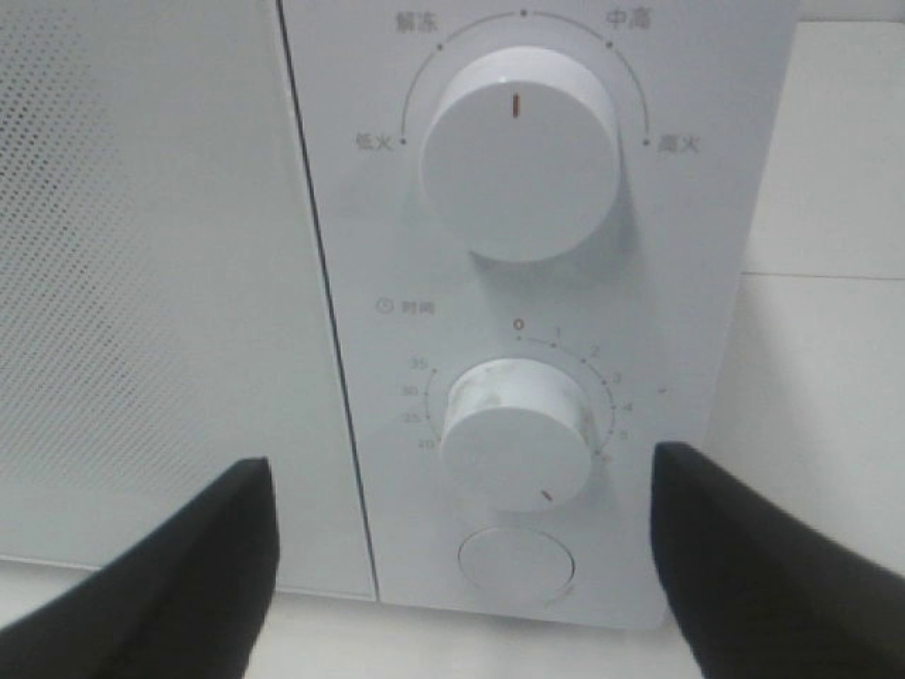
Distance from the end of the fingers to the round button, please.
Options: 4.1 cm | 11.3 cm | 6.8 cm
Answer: 11.3 cm
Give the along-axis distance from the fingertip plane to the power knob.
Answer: 2.6 cm.
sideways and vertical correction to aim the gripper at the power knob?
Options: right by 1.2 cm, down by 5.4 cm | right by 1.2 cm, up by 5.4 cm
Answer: right by 1.2 cm, up by 5.4 cm
